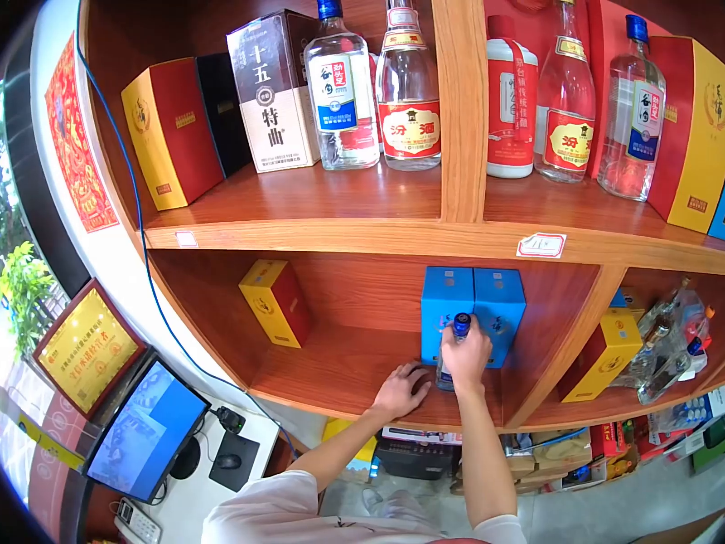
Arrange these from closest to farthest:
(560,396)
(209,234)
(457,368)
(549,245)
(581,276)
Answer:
(549,245), (581,276), (209,234), (457,368), (560,396)

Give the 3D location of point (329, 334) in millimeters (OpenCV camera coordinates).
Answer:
(-95, 177, 774)

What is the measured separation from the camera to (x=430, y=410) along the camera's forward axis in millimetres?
555

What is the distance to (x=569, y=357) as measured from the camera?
27.5 centimetres

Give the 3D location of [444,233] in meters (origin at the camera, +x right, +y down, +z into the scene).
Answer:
(0.066, -0.031, 0.216)

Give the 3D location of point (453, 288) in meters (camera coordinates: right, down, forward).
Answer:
(0.171, 0.032, 0.509)

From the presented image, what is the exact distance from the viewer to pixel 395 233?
0.230 metres

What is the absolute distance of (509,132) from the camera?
22.7cm

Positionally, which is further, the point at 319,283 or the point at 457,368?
the point at 319,283

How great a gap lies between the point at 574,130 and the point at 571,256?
0.463 ft

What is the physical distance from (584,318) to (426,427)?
43.6cm

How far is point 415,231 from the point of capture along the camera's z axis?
0.222 metres

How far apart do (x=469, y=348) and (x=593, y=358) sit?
10.13 inches

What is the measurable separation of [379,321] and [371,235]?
54.2cm

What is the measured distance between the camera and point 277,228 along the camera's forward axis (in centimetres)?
26.1

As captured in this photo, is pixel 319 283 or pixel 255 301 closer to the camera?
pixel 255 301

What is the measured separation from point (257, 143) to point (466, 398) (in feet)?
1.685

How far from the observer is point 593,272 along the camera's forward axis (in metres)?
0.205

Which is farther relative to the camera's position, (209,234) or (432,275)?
(432,275)

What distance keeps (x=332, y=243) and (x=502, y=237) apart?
14.7cm

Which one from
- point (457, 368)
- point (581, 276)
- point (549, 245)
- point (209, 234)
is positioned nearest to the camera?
point (549, 245)

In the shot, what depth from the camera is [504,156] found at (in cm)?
24.4

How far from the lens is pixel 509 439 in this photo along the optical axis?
26.40 inches
